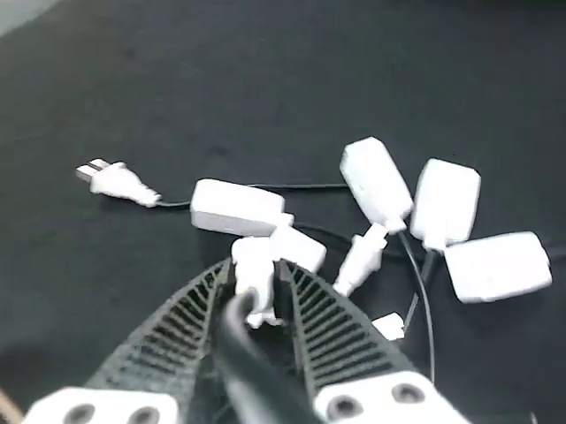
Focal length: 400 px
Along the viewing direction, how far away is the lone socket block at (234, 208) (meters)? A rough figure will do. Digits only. 0.22
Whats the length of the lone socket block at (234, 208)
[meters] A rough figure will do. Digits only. 0.06
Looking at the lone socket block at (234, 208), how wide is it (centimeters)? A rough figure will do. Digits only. 3
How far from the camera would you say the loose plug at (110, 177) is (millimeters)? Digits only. 251
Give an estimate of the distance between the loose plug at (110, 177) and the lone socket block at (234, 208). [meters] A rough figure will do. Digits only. 0.09
